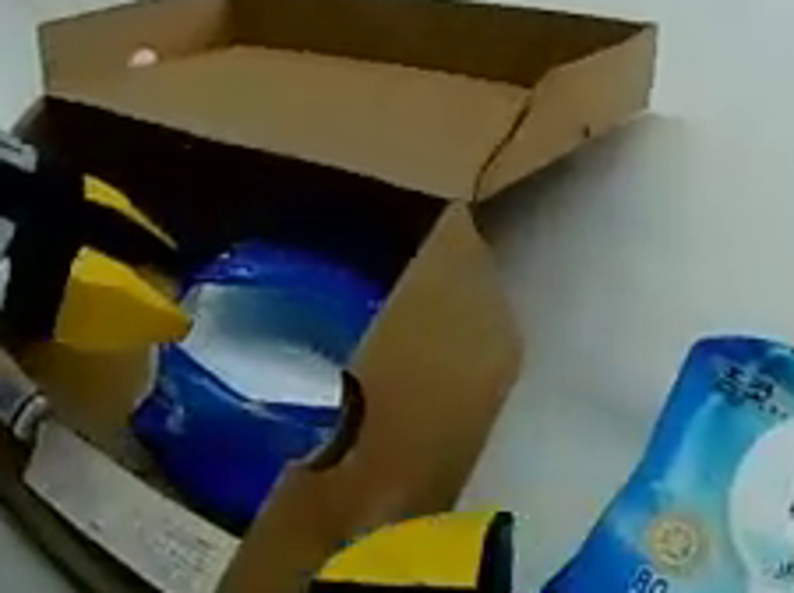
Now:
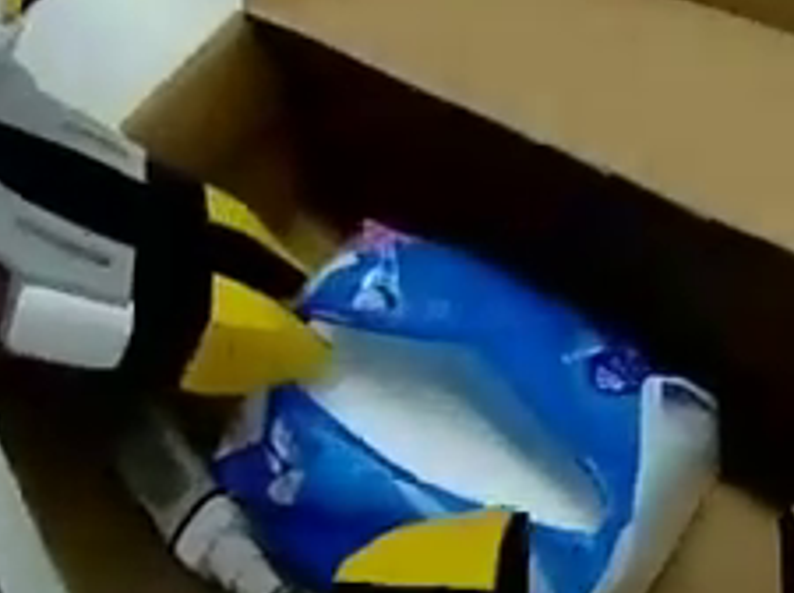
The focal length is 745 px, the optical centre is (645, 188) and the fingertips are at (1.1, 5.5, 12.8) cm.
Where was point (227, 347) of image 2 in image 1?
[83, 299]
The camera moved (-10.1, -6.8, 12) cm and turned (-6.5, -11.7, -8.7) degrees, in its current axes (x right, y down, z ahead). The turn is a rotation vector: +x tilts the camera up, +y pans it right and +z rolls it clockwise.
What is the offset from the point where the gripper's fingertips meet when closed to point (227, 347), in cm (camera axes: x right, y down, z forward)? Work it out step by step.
Same point in image 1: (83, 299)
Lens distortion: too large to triangulate
Depth by eye ≈ 16.5 cm
Right of the camera ≈ -10.6 cm
Down from the camera ≈ 4.0 cm
From the fingertips = (right, down, depth) − fingertips = (-10.6, 4.0, 16.5) − (1.1, 5.5, 12.8) = (-11.7, -1.5, 3.7) cm
Between the fingers? no
